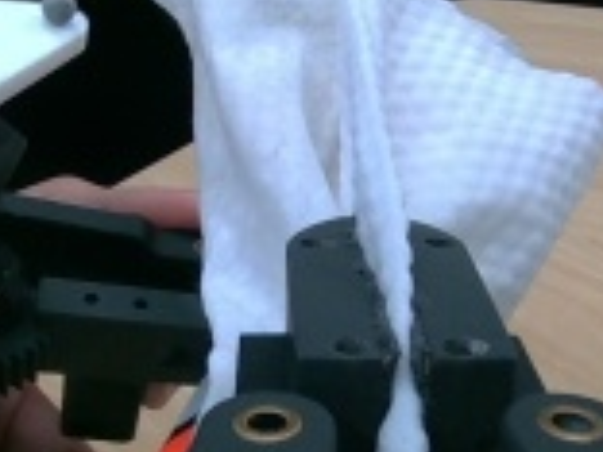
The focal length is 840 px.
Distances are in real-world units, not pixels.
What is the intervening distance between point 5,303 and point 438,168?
0.283 ft

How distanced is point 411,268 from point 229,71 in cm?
7.1

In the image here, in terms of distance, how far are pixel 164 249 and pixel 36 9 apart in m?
0.062

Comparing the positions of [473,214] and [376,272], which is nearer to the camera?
[376,272]

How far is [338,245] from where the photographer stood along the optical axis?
0.099m

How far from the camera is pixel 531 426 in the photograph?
0.226 feet

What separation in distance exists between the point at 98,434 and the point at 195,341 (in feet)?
0.145

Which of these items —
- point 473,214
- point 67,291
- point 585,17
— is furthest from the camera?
point 585,17

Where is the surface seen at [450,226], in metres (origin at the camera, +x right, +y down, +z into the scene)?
(0.021, 0.000, 0.121)

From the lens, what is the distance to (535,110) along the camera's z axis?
0.434 feet

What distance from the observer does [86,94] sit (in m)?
0.983

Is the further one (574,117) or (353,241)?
(574,117)

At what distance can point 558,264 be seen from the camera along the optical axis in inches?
14.33

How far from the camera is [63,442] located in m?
0.200

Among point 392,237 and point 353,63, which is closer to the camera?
point 392,237

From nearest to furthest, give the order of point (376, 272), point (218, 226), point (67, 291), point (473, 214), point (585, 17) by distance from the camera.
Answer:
point (376, 272), point (473, 214), point (218, 226), point (67, 291), point (585, 17)

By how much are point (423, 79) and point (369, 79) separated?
20mm

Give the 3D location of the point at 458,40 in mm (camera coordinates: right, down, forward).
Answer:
(27, -32, 145)

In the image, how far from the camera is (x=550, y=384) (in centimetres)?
30.7

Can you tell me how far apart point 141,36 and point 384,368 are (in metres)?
1.013

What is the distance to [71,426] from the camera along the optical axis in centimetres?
19.6

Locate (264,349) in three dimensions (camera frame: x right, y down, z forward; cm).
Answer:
(-0.4, 1.3, 8.5)

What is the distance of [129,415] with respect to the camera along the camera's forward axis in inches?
7.72
